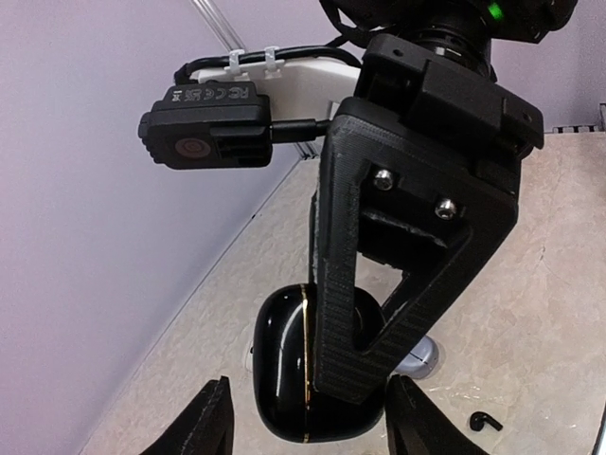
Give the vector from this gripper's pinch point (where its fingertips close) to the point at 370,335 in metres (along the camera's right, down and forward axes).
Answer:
(0.019, -0.019, 0.001)

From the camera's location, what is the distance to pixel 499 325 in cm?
29.1

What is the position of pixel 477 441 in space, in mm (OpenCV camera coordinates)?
(152, 186, 223)

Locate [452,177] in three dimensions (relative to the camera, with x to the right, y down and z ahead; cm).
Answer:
(4.3, -1.5, 9.0)

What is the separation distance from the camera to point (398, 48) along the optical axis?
8.8cm

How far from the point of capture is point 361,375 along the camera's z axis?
3.43 inches

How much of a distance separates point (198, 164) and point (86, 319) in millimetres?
601

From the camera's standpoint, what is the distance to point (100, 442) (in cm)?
47.4

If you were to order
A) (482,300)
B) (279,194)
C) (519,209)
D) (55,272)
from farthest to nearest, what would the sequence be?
(279,194)
(55,272)
(519,209)
(482,300)

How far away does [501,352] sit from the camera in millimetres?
271

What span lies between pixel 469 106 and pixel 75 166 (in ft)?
2.19

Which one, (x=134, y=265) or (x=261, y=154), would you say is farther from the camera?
(x=134, y=265)

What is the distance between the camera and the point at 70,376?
0.52m

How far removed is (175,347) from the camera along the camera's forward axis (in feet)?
1.87

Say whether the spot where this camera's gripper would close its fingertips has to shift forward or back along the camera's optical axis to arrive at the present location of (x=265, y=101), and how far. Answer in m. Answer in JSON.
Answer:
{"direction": "forward", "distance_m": 0.028}

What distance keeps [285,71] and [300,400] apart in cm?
11.6

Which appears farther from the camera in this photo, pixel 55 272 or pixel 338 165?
pixel 55 272

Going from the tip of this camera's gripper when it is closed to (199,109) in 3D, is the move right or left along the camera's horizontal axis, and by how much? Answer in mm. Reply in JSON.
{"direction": "left", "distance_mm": 40}

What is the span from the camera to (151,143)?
4.87 inches

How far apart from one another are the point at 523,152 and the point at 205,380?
0.51 meters

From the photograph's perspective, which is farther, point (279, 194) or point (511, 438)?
point (279, 194)

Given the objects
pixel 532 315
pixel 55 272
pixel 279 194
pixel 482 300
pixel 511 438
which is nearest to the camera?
pixel 511 438

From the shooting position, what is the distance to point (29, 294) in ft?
1.55

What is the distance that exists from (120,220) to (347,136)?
0.63 m

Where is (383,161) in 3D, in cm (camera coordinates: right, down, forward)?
(2.3, -1.9, 9.3)

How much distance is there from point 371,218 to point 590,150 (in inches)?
18.83

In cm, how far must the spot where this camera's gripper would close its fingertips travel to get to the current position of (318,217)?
5.4
